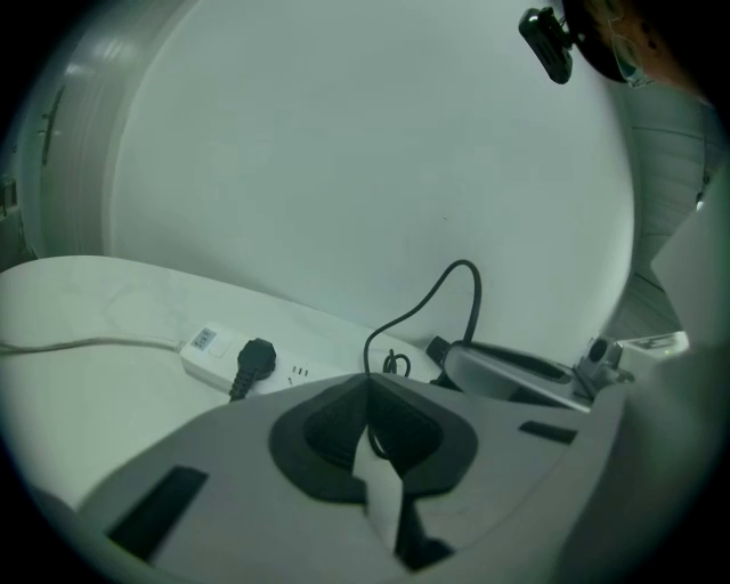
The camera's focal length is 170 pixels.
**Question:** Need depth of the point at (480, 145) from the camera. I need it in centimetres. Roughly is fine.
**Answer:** approx. 20 centimetres

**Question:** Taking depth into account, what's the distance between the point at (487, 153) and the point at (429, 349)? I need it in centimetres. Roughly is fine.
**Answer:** approx. 39 centimetres

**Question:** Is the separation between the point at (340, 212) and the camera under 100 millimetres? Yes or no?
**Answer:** no

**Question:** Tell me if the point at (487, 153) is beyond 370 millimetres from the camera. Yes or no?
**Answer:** no

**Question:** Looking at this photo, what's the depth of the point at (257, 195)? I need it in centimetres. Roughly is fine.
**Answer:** approx. 23 centimetres

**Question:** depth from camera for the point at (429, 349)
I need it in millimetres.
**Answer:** approx. 348 millimetres

